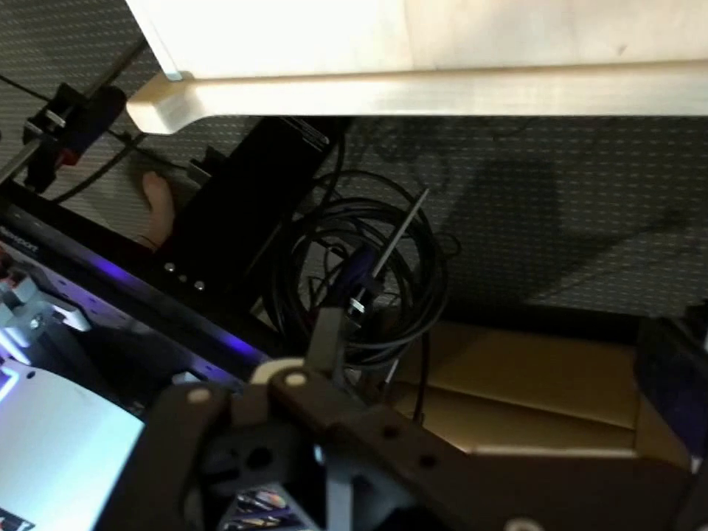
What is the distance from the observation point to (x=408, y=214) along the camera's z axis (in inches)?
19.19

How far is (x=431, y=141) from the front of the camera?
1134 millimetres

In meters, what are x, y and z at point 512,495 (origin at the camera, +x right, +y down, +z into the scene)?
(0.022, 0.032, 0.074)

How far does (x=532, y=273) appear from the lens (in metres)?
1.300

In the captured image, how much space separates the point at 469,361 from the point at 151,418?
1.385 m

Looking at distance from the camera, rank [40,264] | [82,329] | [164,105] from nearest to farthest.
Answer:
[164,105]
[40,264]
[82,329]

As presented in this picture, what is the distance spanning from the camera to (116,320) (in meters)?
0.436

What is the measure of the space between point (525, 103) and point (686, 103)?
55 millimetres

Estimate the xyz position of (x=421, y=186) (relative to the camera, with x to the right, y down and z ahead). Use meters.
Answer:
(0.157, -0.182, 1.244)

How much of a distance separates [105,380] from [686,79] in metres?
0.548

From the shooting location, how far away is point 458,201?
1.228 metres

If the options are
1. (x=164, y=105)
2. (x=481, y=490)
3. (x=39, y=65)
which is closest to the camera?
(x=481, y=490)

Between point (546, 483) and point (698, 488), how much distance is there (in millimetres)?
22

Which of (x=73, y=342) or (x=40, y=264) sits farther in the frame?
(x=73, y=342)

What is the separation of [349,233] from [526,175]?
697 millimetres

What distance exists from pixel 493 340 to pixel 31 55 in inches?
58.33

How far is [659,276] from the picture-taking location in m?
1.142

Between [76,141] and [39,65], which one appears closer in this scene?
[76,141]

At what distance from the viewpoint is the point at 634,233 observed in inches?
42.63

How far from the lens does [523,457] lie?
0.308 ft

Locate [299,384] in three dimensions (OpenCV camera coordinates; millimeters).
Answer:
(-11, 25, 114)

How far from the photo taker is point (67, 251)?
1.294ft

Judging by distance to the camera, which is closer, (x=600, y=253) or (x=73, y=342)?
(x=73, y=342)
